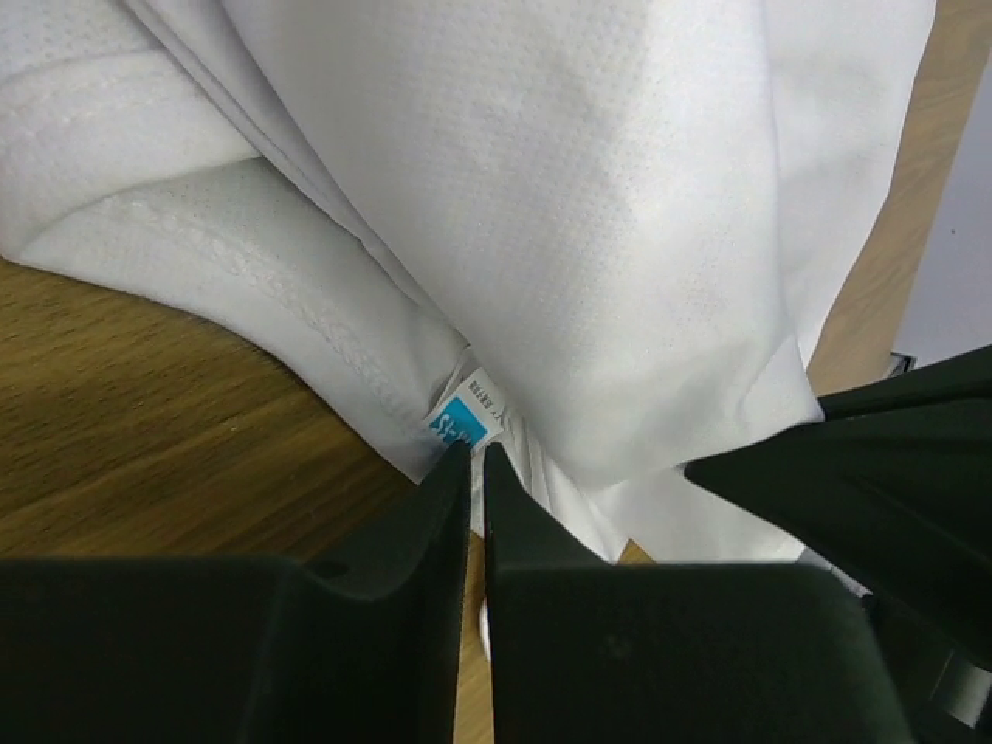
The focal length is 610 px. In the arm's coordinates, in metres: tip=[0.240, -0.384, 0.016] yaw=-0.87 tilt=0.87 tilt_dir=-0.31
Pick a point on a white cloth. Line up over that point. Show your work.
White cloth: at (622, 197)
Where the gripper would land: (454, 434)
Gap right in the image ~ -0.008 m (as if seen from straight overhead; perspective puts the point's pixel right of the landing spot)
Gap up in the image ~ 0.066 m
Image right, in the arm's axes = (cos(yaw), sin(yaw)) = (cos(-0.87), sin(-0.87)) = (0.645, -0.764)
Image up, in the arm's axes = (-sin(yaw), cos(yaw)) = (0.764, 0.645)
Move = gap right * image right + gap up * image up = -0.008 * (0.645, -0.764) + 0.066 * (0.764, 0.645) = (0.045, 0.049) m
Goal = tip + move = (0.240, -0.384) + (0.045, 0.049) = (0.285, -0.335) m
Length of the move = sqrt(0.045**2 + 0.049**2) = 0.067 m
Lined up already (within 0.02 m)? 0.067 >= 0.02, so no
